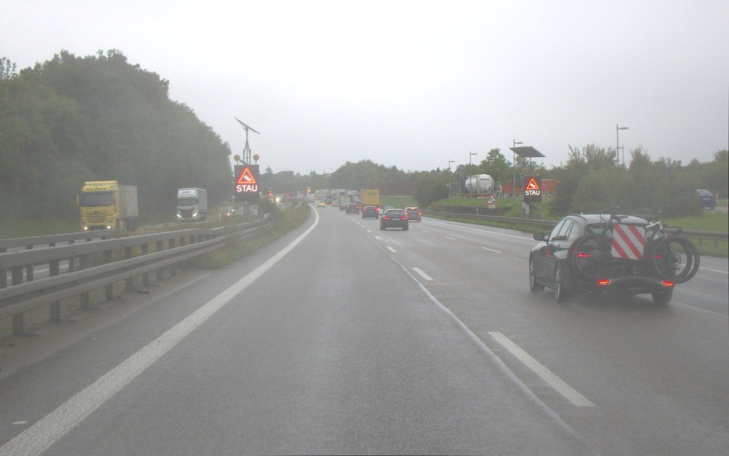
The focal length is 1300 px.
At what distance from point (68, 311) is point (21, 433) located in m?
8.51

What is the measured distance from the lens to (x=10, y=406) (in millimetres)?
10128

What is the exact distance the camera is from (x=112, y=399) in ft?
34.1

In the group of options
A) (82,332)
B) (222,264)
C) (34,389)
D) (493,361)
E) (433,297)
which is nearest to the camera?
(34,389)

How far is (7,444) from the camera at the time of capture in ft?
27.9

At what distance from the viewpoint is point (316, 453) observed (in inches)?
322

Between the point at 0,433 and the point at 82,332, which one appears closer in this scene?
the point at 0,433

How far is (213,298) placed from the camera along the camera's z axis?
22075mm

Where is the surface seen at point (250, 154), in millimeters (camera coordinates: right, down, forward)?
(-6182, -3800, 72115)

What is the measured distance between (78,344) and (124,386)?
3835mm

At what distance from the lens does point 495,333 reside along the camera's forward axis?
16.2m

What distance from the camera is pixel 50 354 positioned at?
536 inches

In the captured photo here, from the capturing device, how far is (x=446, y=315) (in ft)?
61.8

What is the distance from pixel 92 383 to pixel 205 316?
278 inches

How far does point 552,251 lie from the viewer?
18.9 metres

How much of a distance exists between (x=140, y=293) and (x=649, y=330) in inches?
385

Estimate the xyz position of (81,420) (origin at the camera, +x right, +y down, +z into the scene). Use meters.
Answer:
(-2.03, 1.41, 9.39)

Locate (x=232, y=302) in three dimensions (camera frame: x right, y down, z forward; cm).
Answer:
(-210, 126, 2100)

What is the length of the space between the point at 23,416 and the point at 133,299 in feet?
40.2

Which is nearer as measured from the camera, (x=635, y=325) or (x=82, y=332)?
(x=82, y=332)

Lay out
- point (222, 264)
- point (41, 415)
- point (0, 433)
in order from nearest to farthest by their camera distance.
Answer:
point (0, 433), point (41, 415), point (222, 264)

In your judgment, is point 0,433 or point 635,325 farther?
point 635,325

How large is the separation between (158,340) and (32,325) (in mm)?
1547
